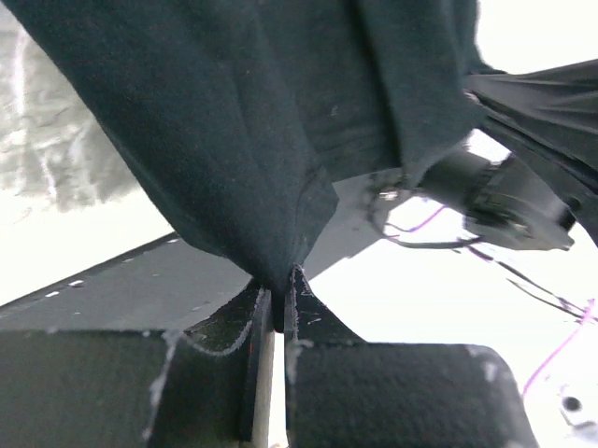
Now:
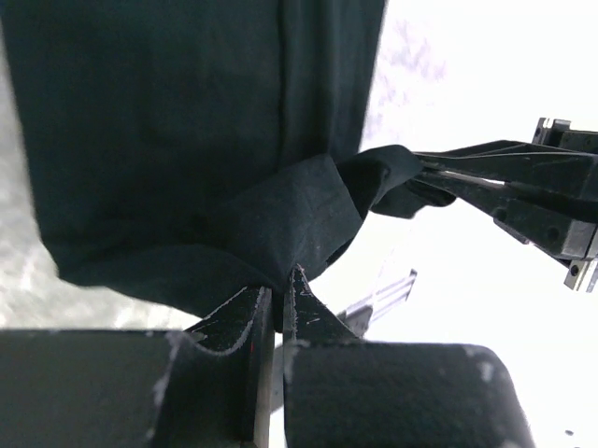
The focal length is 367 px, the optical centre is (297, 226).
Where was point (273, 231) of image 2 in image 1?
moved
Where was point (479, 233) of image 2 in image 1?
out of view
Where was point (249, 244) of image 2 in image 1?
moved
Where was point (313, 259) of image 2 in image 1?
moved
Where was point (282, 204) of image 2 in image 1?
moved
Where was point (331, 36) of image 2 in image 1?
out of view
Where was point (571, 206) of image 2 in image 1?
out of view
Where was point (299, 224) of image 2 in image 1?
moved
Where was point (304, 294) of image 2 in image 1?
on the gripper
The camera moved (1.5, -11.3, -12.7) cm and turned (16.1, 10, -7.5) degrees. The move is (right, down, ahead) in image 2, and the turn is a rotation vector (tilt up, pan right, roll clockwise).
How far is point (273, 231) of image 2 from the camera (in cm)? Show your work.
Match in image 1: it moved, so can't triangulate
Estimated depth ≈ 14.8 cm
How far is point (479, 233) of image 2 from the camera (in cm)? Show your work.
Match in image 1: out of view, so can't triangulate
Estimated depth ≈ 66.6 cm
